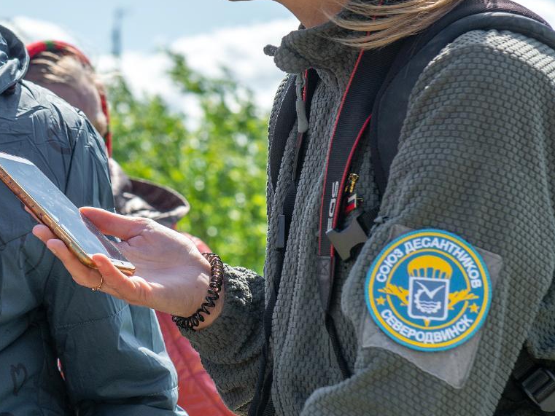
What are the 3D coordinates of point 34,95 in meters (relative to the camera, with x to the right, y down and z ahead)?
(-0.54, -0.25, 2.73)

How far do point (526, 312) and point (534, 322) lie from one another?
7 cm

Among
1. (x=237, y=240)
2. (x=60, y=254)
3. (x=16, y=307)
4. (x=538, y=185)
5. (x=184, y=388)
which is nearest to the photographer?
(x=538, y=185)

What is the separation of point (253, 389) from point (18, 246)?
54cm

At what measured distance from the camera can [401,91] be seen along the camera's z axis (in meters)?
1.91

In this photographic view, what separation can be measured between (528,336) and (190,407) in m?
1.76

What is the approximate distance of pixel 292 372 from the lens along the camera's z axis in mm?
2072

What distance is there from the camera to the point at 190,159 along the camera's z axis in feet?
26.5

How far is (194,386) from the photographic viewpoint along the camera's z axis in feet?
11.4

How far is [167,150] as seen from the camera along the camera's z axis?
8.54 metres

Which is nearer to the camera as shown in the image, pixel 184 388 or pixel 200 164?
pixel 184 388

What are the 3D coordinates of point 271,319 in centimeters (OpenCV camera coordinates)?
(-1, 20, 225)

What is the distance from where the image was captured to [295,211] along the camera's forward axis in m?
2.23

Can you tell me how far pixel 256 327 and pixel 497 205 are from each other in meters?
0.82

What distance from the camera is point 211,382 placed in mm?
3499

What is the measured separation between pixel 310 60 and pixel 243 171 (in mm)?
5809

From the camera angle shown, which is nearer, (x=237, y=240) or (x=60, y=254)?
(x=60, y=254)

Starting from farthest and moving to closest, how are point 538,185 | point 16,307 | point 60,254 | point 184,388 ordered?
point 184,388 → point 16,307 → point 60,254 → point 538,185

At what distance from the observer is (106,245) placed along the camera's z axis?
2.31m

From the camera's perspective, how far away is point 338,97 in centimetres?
216

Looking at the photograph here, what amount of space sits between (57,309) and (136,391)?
0.78 ft

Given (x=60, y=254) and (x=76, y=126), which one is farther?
(x=76, y=126)

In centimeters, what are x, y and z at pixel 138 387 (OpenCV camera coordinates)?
(-29, 37, 262)
